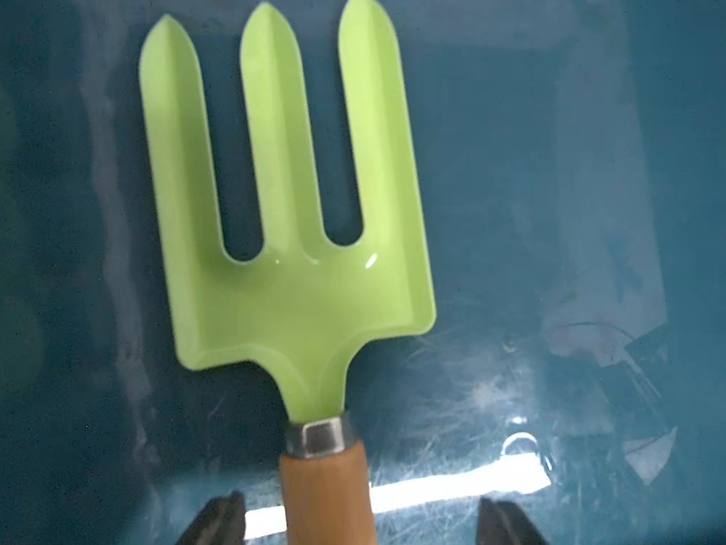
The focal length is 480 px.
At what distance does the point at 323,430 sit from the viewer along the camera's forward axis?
0.399 ft

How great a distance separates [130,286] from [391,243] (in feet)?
0.23

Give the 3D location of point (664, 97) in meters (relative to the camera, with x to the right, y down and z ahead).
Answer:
(0.093, -0.051, 0.148)

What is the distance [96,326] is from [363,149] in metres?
0.08

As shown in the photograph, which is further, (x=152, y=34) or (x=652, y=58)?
(x=652, y=58)

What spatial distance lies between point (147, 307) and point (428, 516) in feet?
0.32

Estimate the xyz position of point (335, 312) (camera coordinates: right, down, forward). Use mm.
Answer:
(-7, 10, 131)

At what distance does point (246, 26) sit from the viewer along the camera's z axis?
0.420 ft

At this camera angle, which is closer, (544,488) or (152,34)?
(152,34)

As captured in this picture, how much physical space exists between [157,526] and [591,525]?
0.12 meters

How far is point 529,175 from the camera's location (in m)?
0.14

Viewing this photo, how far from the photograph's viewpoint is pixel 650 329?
15.1 centimetres

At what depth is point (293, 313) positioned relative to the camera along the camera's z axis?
12.9 cm

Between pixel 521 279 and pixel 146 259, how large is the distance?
10.6 cm

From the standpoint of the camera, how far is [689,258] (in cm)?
15.2

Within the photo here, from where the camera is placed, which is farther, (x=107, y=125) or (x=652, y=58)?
(x=652, y=58)

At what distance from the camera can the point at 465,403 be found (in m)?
0.14

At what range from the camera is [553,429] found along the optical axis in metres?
0.15

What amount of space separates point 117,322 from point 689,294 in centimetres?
16.7

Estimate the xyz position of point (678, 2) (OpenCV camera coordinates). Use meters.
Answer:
(0.098, -0.079, 0.147)

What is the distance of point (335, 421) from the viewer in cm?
12.4
